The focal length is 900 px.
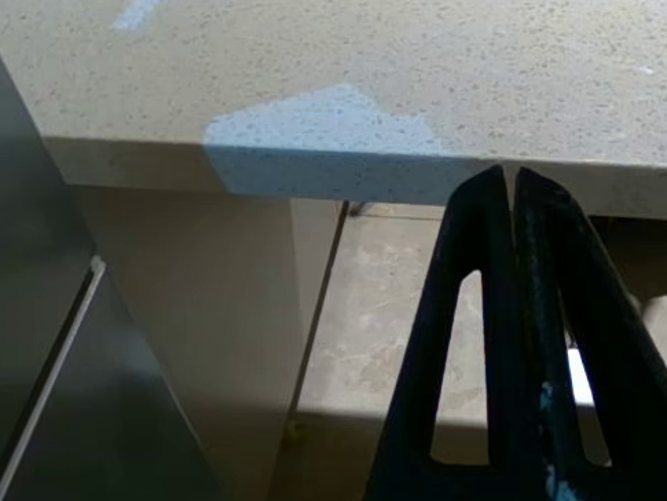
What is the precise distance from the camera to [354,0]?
56.7 cm

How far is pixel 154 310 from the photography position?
2.481 feet

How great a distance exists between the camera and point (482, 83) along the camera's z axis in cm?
50.1

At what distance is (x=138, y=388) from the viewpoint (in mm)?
568

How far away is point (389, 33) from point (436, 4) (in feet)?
0.132

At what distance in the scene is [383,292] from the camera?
1413 mm

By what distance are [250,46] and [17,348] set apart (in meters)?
0.228

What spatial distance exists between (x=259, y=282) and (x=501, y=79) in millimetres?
604

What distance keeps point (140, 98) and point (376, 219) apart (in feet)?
3.293

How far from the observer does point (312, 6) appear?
1.870ft

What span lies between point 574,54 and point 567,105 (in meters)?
0.046

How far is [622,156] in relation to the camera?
44.9 cm

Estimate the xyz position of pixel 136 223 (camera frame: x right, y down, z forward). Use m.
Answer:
(-0.149, -0.021, 0.711)

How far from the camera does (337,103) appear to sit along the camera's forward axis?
1.654 feet

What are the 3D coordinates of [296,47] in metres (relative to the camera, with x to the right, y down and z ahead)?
(-0.020, -0.122, 0.541)

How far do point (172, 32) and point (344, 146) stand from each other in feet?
0.518

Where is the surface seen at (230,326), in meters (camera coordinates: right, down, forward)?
(-0.104, 0.080, 0.957)

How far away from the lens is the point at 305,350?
1.356 m

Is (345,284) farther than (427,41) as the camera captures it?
Yes
